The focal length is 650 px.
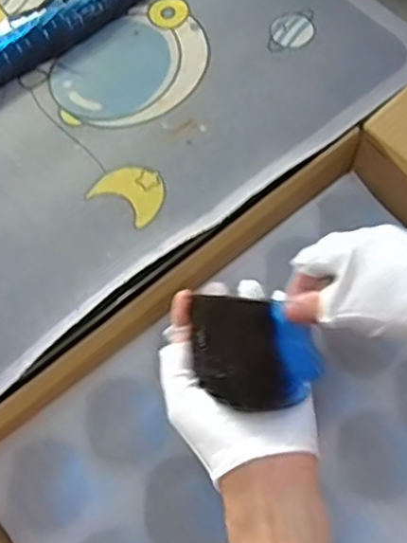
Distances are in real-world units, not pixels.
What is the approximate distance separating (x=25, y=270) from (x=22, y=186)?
7.5cm

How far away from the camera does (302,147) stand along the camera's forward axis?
1.763ft

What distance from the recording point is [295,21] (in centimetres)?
58.0

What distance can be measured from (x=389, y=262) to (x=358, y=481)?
0.189 meters

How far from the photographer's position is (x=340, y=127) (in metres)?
0.545

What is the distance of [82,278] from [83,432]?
0.117m

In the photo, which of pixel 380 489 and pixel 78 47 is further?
pixel 78 47

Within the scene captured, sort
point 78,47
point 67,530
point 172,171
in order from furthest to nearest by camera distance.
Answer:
1. point 78,47
2. point 172,171
3. point 67,530

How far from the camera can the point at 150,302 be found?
0.494m

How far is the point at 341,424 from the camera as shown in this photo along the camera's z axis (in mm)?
508

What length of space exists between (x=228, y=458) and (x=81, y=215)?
22.8 cm

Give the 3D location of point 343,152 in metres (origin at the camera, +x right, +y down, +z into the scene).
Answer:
(0.116, -0.099, 0.539)

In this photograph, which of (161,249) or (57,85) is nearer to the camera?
(161,249)

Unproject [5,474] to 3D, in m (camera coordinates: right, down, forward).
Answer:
(-0.146, 0.148, 0.485)

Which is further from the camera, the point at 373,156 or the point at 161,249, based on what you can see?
the point at 373,156

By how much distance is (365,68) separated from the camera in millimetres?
563

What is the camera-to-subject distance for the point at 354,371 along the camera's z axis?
524mm

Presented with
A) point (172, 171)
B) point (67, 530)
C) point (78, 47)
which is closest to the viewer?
point (67, 530)

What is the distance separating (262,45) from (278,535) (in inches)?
15.87

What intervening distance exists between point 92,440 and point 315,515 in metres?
0.195

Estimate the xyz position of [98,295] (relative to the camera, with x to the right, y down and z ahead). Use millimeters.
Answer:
(-77, 17, 474)

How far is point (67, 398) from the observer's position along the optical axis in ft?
1.678

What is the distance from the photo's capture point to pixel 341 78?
562 millimetres
